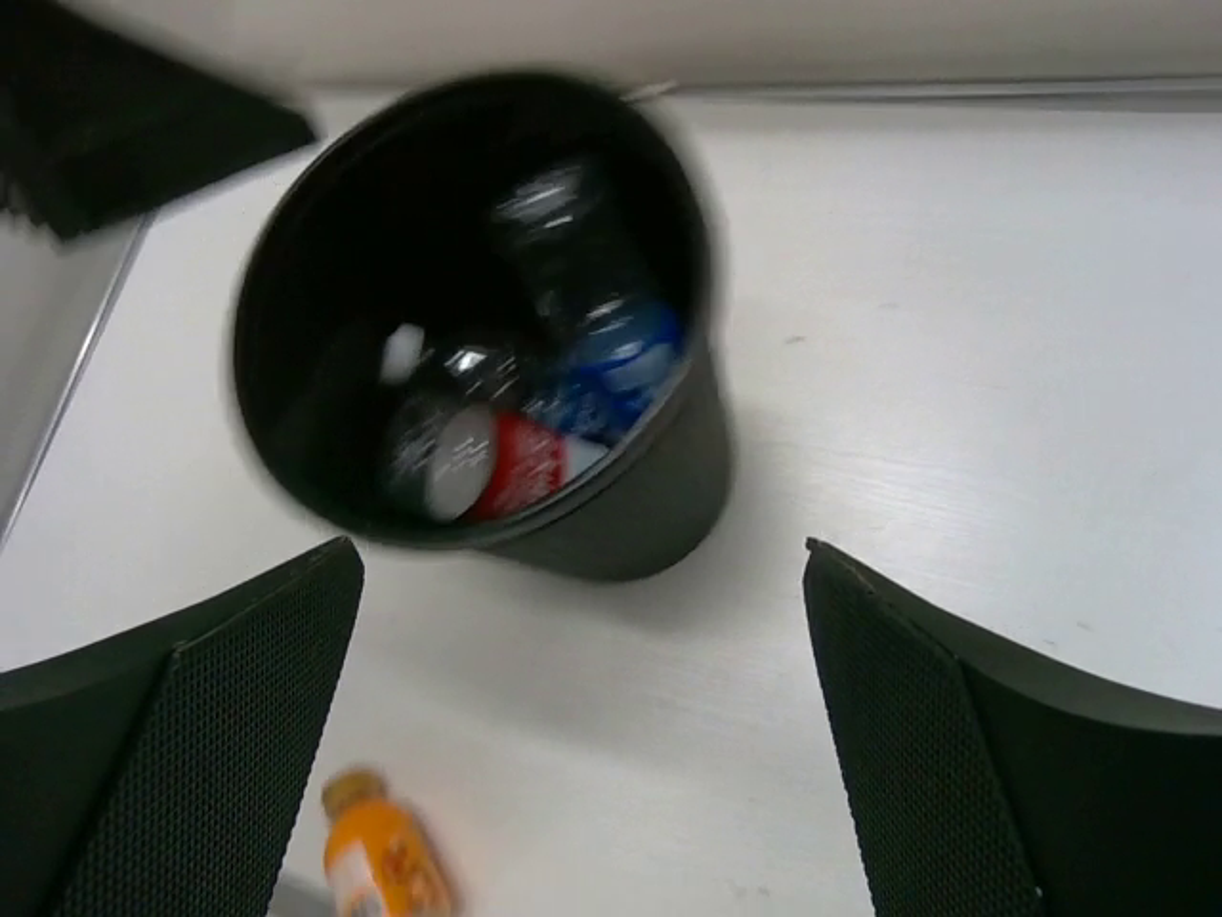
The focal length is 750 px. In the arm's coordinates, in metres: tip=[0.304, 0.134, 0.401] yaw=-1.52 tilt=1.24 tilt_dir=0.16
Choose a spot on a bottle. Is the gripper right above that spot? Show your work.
Bottle: at (379, 860)
Spot straight below the gripper: (763, 680)
Error right in the picture: about -0.240 m
Error up in the picture: about -0.114 m
Picture right, in the arm's axes = (cos(yaw), sin(yaw)) = (cos(-1.52), sin(-1.52)) = (0.051, -0.999)
Picture up, in the arm's axes = (-sin(yaw), cos(yaw)) = (0.999, 0.051)
Move = error right * picture right + error up * picture up = -0.240 * (0.051, -0.999) + (-0.114) * (0.999, 0.051) = (-0.126, 0.234) m
Target = tip + move = (0.304, 0.134) + (-0.126, 0.234) = (0.178, 0.368) m
Distance to move = sqrt((-0.126)^2 + 0.234^2) = 0.266 m
Lined up (within 0.02 m)? 0.266 >= 0.02, so no
